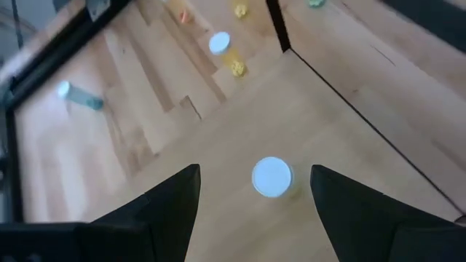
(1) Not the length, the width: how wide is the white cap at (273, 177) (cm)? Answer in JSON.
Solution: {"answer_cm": 2.7}
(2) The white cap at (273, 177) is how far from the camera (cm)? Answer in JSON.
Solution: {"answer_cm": 15.1}
